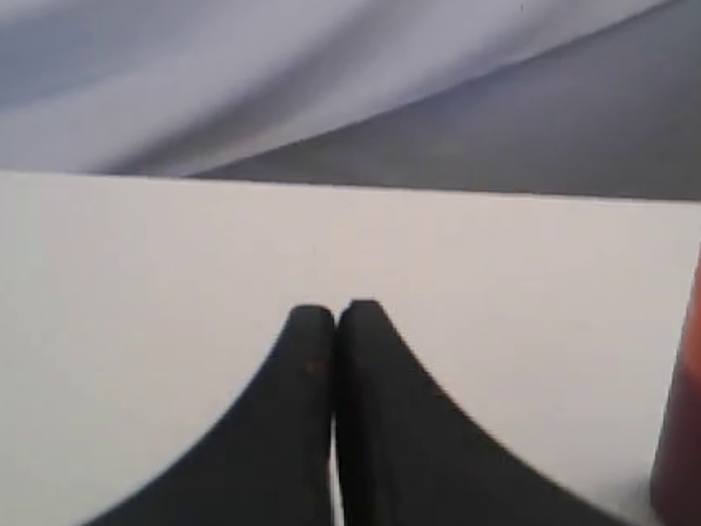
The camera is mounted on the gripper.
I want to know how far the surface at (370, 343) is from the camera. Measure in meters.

About 0.109 m.

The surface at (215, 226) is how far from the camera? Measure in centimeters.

About 64.5 cm.

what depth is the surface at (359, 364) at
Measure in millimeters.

About 103 mm.

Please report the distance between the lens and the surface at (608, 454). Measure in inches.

About 16.9 in.

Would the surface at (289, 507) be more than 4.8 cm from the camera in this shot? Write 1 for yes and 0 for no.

1

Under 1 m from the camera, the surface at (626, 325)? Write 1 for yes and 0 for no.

1

